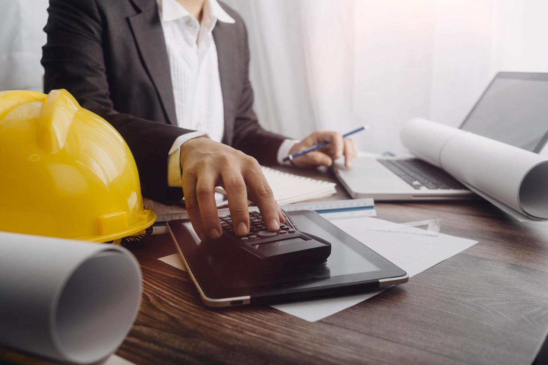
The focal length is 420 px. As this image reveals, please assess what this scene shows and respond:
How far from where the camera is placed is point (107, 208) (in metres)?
0.49

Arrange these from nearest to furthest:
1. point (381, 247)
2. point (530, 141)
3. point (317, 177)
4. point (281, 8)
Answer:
point (381, 247), point (530, 141), point (317, 177), point (281, 8)

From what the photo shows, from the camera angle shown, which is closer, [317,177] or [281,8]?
[317,177]

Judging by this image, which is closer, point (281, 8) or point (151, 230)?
point (151, 230)

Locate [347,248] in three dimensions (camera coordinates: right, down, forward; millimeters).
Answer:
(95, 84, 540)

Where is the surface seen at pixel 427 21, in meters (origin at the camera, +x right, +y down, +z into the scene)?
(0.54, -0.57, 1.49)

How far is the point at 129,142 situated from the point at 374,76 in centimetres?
114

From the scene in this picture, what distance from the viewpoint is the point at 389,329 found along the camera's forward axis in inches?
15.2

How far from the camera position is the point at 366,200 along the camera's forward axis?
0.78 metres

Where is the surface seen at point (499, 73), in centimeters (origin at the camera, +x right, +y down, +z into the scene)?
(64, -31, 120)

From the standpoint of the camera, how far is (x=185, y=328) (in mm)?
380

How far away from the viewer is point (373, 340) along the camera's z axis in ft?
1.20

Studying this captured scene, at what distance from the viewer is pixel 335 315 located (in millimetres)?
406

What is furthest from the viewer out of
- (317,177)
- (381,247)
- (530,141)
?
(317,177)

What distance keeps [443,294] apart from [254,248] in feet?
0.70

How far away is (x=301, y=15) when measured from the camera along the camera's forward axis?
70.7 inches

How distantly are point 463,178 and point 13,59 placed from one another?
4.00 feet

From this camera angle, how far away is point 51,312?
0.27 meters

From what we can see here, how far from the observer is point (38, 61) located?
1245 mm

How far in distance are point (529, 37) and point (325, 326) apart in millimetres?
1284

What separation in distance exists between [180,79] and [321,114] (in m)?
0.75

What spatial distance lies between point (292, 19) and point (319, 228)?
4.82 feet
